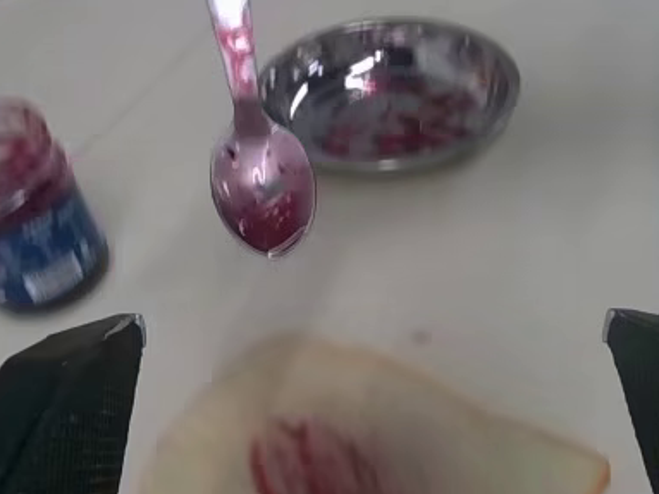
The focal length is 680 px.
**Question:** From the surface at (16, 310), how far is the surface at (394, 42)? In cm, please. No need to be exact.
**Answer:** Approx. 25cm.

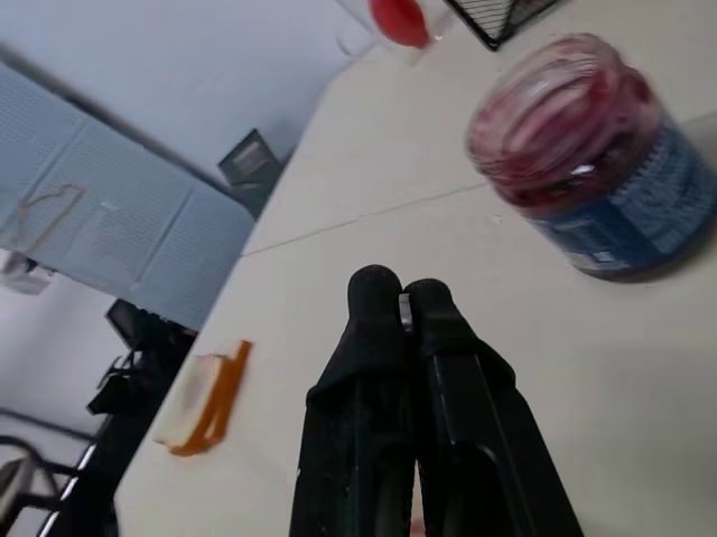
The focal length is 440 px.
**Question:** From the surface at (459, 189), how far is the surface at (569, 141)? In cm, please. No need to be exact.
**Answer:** Approx. 18cm.

